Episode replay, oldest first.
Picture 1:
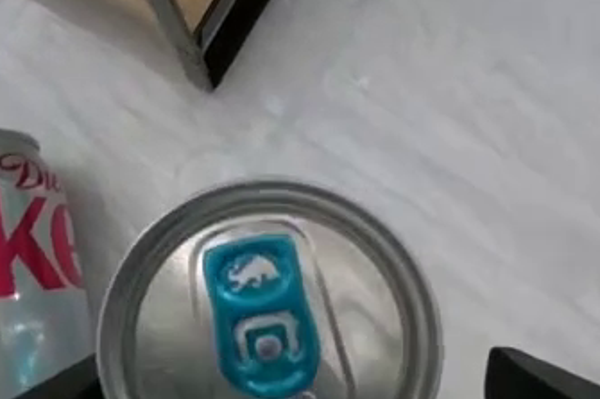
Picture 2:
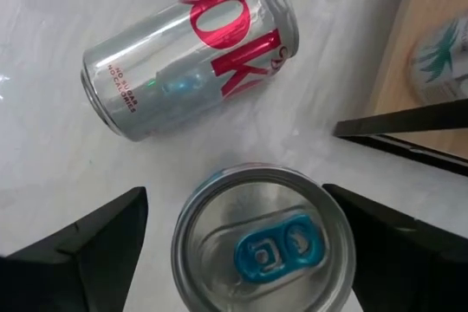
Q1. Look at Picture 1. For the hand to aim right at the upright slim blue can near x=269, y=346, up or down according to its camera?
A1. The answer is up.

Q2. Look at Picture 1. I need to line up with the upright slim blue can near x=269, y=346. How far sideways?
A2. Looks like 9 millimeters to the left.

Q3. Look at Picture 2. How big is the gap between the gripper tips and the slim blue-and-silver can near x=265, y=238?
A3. 32 millimeters from the fingertips.

